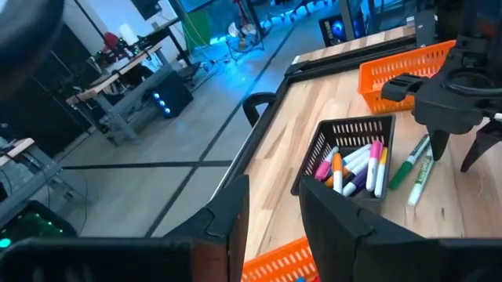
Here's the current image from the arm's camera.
If the photo were rotated a quarter turn counterclockwise, would the pink marker located at (377, 146) end up nearer the top or bottom?
1. bottom
2. top
=> 2
Suppose you stand behind the camera facing the same way. Which shoulder, right or left, is the pink marker located at (377, 146) closer to?
1. right
2. left
=> 1
